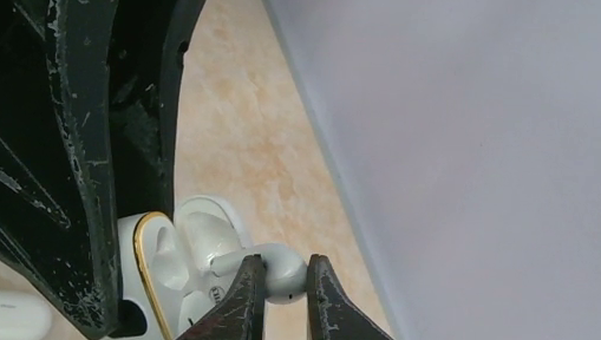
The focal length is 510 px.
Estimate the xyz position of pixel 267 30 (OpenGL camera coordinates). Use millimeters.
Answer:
(-44, 183, -683)

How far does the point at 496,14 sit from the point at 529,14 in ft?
0.108

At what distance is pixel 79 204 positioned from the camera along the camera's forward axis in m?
0.132

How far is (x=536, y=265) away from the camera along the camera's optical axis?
0.541m

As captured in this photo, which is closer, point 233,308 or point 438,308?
point 233,308

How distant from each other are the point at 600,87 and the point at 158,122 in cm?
45.3

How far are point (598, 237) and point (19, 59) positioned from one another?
20.63 inches

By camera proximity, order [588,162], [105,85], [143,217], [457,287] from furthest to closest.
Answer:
[457,287], [588,162], [143,217], [105,85]

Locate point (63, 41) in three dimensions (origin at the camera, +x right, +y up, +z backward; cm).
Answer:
(-5.1, 2.7, -11.0)

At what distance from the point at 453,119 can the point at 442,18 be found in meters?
0.111

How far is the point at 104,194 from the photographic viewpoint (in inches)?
5.24

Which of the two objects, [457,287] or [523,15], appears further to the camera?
[457,287]

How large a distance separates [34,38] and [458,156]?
519 millimetres

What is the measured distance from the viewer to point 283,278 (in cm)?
12.2

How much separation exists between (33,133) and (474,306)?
1.881 ft

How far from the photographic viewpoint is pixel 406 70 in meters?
0.605

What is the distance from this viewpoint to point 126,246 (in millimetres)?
143

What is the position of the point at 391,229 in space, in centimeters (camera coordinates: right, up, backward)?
(11.8, -7.8, -66.3)

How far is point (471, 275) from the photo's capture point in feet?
1.956

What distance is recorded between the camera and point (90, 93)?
0.122 metres

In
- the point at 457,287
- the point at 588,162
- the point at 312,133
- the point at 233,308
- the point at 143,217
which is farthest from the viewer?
the point at 312,133

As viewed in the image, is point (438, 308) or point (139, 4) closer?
point (139, 4)

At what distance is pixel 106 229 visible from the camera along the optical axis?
0.136 metres
